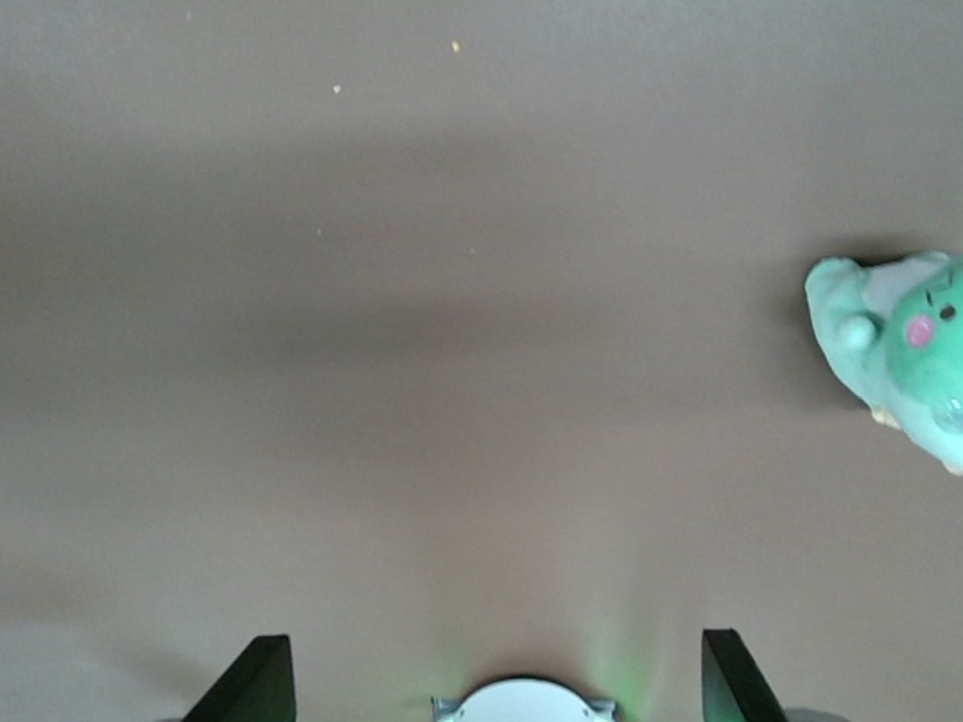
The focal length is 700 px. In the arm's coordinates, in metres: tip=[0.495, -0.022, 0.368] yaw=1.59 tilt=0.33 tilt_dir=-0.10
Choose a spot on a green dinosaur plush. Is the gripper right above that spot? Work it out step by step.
Green dinosaur plush: at (960, 357)
Where the gripper would land: (543, 253)
Error right in the image: about 0.221 m
Error up in the image: about -0.015 m
Image right, in the arm's axes = (cos(yaw), sin(yaw)) = (cos(1.59), sin(1.59)) = (-0.019, 1.000)
Image up, in the arm's axes = (-sin(yaw), cos(yaw)) = (-1.000, -0.019)
Move = error right * image right + error up * image up = 0.221 * (-0.019, 1.000) + (-0.015) * (-1.000, -0.019) = (0.011, 0.221) m
Goal = tip + move = (0.495, -0.022) + (0.011, 0.221) = (0.506, 0.199) m
Length of the move = sqrt(0.011^2 + 0.221^2) = 0.221 m
Lined up (within 0.02 m)? 0.221 >= 0.02, so no
